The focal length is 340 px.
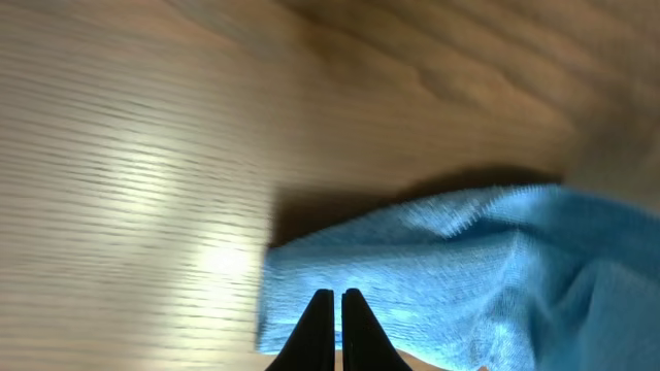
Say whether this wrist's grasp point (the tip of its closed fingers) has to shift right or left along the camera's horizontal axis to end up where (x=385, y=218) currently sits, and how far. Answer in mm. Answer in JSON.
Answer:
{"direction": "right", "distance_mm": 28}

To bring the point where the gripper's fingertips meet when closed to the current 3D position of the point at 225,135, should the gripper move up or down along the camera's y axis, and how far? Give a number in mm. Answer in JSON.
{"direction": "up", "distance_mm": 56}

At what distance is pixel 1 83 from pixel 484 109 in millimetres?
203

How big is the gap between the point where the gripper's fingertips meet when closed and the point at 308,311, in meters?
0.018

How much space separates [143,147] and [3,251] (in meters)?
0.082

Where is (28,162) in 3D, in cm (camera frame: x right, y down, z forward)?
(-12.5, -1.0, 13.6)

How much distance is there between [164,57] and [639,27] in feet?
0.727

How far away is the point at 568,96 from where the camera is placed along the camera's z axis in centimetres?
17.2

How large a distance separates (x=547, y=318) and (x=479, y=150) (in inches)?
4.31

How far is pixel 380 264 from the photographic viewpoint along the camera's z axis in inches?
6.39

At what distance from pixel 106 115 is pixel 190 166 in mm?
37

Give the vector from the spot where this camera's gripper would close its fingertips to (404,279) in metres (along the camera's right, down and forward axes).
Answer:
(0.036, 0.013, 0.070)

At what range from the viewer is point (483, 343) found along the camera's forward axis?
0.196 meters

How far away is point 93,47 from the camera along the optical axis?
0.125 metres

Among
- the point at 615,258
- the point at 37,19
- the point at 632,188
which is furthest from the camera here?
the point at 632,188

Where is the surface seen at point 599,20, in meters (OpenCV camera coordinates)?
(0.127, -0.079, 0.158)

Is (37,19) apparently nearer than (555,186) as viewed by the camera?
Yes

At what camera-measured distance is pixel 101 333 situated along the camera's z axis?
0.581 ft

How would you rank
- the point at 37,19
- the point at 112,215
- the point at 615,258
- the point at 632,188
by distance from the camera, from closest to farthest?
the point at 37,19
the point at 112,215
the point at 615,258
the point at 632,188

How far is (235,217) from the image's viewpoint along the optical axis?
164 millimetres

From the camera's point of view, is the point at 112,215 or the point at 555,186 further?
the point at 555,186

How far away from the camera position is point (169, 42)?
0.422 ft

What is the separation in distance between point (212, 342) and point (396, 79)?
0.578 feet

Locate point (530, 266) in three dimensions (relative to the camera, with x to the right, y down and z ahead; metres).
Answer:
(0.116, 0.047, 0.194)

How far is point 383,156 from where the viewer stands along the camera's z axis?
166 millimetres

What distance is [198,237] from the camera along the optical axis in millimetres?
165

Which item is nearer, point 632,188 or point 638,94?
point 638,94
